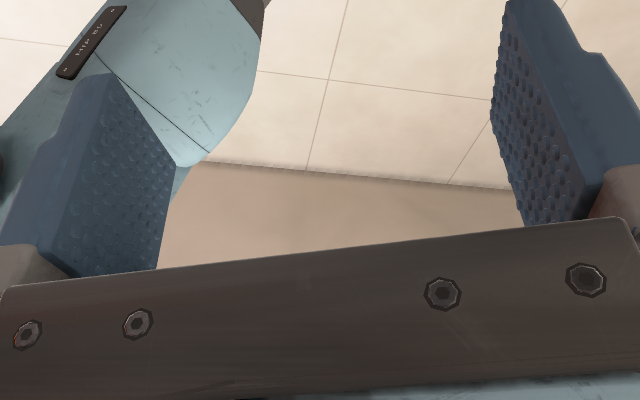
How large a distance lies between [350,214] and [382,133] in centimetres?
30.0

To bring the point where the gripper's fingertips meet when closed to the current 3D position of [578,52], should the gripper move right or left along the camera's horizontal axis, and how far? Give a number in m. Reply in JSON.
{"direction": "right", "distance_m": 0.052}

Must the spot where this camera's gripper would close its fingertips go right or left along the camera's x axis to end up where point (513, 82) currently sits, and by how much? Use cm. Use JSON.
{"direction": "right", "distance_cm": 4.5}

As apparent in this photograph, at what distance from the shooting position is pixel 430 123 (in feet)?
5.13

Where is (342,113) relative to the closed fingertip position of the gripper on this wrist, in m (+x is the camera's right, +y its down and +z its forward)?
(0.073, -0.247, 1.387)

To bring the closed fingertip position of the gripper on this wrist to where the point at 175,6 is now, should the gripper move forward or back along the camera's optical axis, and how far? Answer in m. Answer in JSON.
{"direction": "forward", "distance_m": 0.281}

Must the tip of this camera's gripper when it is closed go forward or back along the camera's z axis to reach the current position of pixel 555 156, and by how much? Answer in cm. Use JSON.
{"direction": "back", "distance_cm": 4.2}

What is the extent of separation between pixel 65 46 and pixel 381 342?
147.5 cm

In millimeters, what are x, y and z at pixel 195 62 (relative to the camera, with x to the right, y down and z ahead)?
(-110, -122, 422)

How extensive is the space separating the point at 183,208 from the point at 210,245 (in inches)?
6.50

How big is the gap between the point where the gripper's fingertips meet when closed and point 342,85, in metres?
1.33

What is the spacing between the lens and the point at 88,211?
10.3 cm

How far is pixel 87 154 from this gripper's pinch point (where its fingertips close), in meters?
0.06

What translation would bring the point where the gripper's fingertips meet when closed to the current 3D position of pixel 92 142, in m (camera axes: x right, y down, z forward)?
(-0.050, 0.015, -0.021)

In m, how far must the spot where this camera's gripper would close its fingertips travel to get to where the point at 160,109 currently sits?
0.33

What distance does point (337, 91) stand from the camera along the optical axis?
144.1 cm

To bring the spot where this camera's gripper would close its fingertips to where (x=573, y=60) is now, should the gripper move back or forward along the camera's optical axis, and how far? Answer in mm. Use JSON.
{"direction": "back", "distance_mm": 37}

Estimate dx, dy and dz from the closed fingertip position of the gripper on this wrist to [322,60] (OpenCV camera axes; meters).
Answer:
(0.009, -0.366, 1.218)

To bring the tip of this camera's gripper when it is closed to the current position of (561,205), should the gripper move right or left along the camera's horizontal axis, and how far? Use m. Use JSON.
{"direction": "right", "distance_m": 0.046}

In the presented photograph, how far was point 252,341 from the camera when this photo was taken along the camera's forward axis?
64 mm
